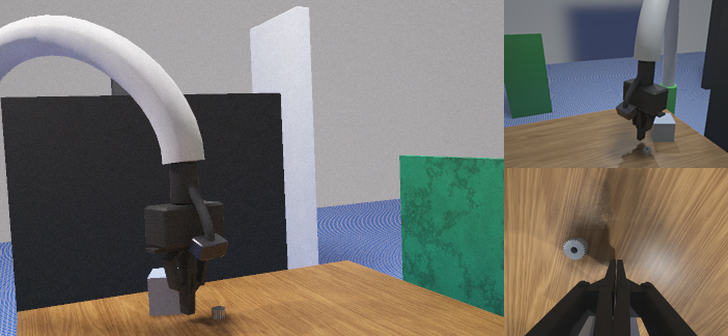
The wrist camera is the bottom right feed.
Question: For pixel (x=602, y=268) and pixel (x=615, y=193), which is farther from the camera?
Answer: Pixel (x=602, y=268)

Question: How far does pixel (x=724, y=259) lie from the point of view of this shot?
Answer: About 11.9cm

Question: How far off is the gear located at (x=573, y=250) from whoever took this picture?
Answer: About 10.4cm

Question: Work out which of pixel (x=719, y=168) and pixel (x=510, y=307) is closer to the camera.
Answer: Pixel (x=719, y=168)

Question: Estimate the camera's range to pixel (x=668, y=257).
Answer: About 11.7cm

Question: I'd like to know the distance between the gear located at (x=573, y=250) and pixel (x=615, y=193).
Answer: About 7.1cm

